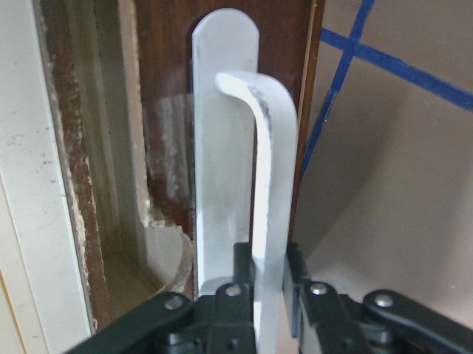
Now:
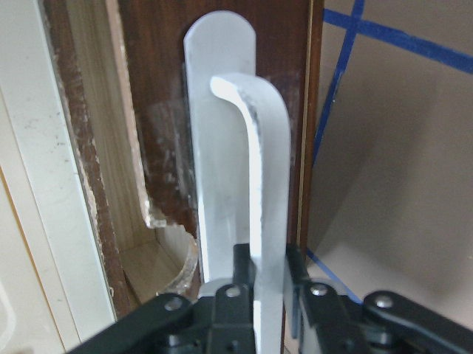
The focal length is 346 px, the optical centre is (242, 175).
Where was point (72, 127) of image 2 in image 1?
[64, 145]
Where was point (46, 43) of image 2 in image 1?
[39, 50]
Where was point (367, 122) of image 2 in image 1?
[359, 143]
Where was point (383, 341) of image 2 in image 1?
on the gripper
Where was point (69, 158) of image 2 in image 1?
[56, 179]
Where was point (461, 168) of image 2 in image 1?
[452, 194]
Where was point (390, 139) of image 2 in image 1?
[382, 161]
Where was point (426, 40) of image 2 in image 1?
[424, 70]
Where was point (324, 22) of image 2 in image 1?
[319, 41]
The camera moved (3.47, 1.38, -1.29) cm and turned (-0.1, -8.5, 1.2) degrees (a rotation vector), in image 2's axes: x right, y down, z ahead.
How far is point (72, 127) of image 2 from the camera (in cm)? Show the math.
In image 1: (64, 145)
Lens distortion: small
Without the rotation = (64, 145) rotated by (0.1, 8.5, -1.2) degrees = (124, 149)
Shift in x = 124 - 72 = 52 px
Pixels from centre = 124 - 242 = -118 px
Depth = (focal length * move right - pixels from centre * move ahead) / shift = (346 * 3.47 - (-118) * (-1.29)) / 52 = (1200.62 - 152.22) / 52 = 1048.4 / 52 = 20.2 cm
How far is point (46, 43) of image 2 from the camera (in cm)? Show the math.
In image 1: (39, 50)
Lens distortion: small
Without the rotation = (39, 50) rotated by (0.1, 8.5, -1.2) degrees = (100, 62)
Shift in x = 100 - 46 = 54 px
Pixels from centre = 100 - 242 = -142 px
Depth = (focal length * move right - pixels from centre * move ahead) / shift = (346 * 3.47 - (-142) * (-1.29)) / 54 = (1200.62 - 183.18) / 54 = 1017.44 / 54 = 18.8 cm
